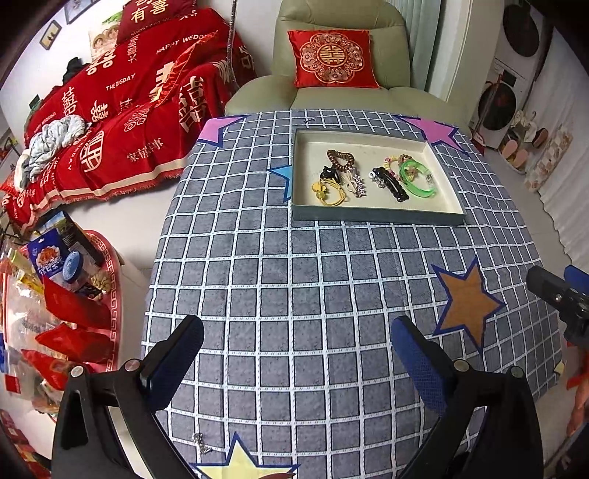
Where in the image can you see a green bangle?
(419, 181)

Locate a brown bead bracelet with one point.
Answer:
(340, 158)

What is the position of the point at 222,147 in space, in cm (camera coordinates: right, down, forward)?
(-16.2, -22.6, 43.8)

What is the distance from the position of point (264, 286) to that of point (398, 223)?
0.226 m

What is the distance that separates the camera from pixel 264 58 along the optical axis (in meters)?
1.158

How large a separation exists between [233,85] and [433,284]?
104.8cm

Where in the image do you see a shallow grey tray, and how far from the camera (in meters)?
(376, 215), 0.316 meters

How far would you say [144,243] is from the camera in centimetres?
98.7

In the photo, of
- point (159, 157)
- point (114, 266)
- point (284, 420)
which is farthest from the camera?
point (159, 157)

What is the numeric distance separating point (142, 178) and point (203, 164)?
934mm

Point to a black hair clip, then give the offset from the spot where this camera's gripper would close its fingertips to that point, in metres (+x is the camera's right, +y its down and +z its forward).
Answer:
(390, 182), offset (0.161, -0.154, 0.227)

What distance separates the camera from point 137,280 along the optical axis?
0.622m

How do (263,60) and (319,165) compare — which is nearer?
(319,165)

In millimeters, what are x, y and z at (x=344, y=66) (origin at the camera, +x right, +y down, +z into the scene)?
(222, -872, 791)

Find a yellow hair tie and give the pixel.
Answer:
[328, 193]

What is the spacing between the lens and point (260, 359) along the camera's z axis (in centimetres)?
24.2

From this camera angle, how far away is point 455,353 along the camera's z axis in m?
0.228

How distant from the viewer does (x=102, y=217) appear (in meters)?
1.098

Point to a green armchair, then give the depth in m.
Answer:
(342, 99), 0.764 m

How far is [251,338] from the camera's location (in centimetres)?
25.4

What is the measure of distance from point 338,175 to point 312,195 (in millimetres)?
58

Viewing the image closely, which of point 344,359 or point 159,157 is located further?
point 159,157

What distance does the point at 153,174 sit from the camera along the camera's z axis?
1007 mm
